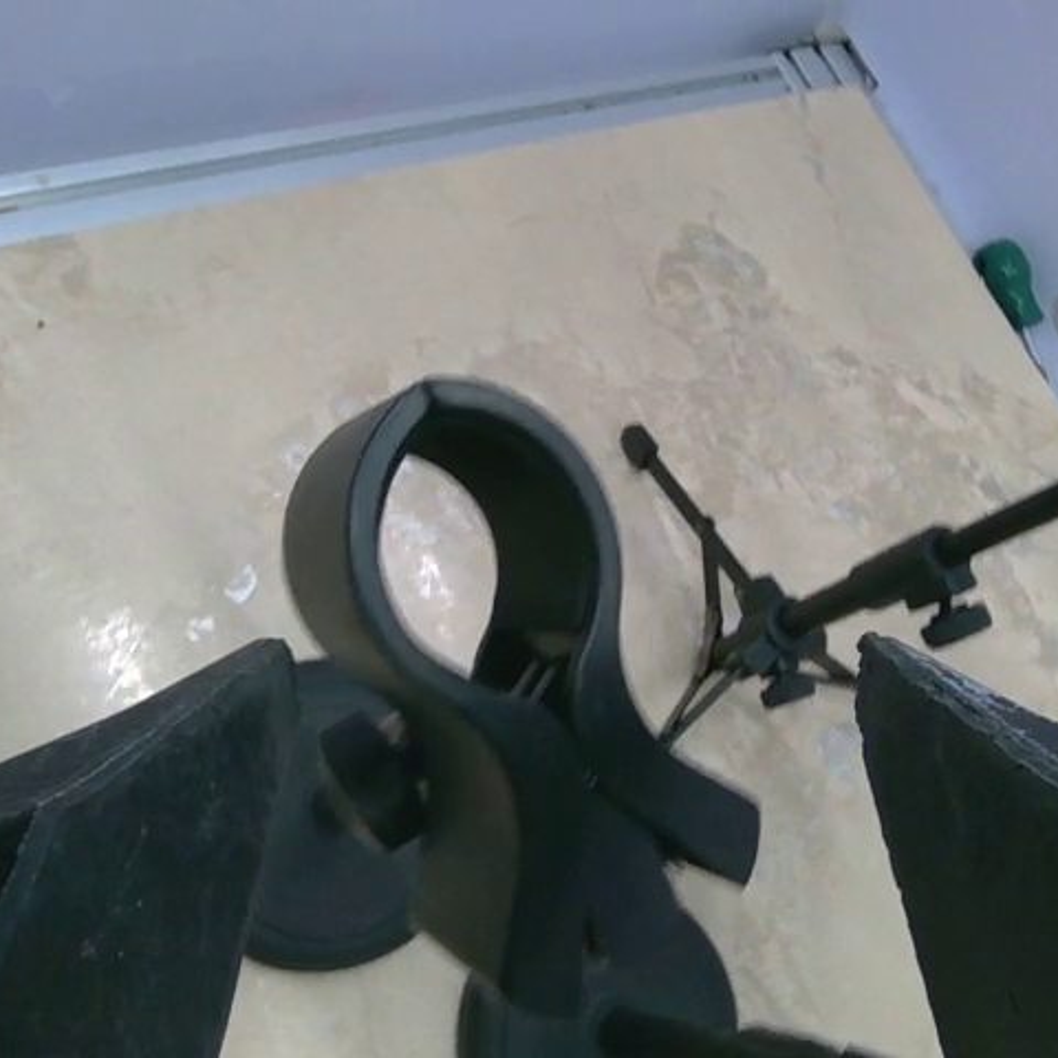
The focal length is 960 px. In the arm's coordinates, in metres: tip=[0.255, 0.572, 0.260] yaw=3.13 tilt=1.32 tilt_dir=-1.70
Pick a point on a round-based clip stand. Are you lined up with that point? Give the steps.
Round-based clip stand: pixel (521, 772)
Spot straight below the gripper: (569, 711)
Error right in the picture ≈ -0.006 m
Error up in the picture ≈ -0.009 m
Picture right, in the arm's axes = (cos(yaw), sin(yaw)) = (cos(3.13), sin(3.13)) = (-1.000, 0.012)
Picture up, in the arm's axes = (-sin(yaw), cos(yaw)) = (-0.012, -1.000)
Move = error right × picture right + error up × picture up = -0.006 × (-1.000, 0.012) + (-0.009) × (-0.012, -1.000) = (0.006, 0.009) m
Goal = tip + move = (0.255, 0.572) + (0.006, 0.009) = (0.261, 0.581) m
Length of the move = √(0.006² + 0.009²) = 0.011 m
Lined up (within 0.02 m)? 0.011 < 0.02, so yes
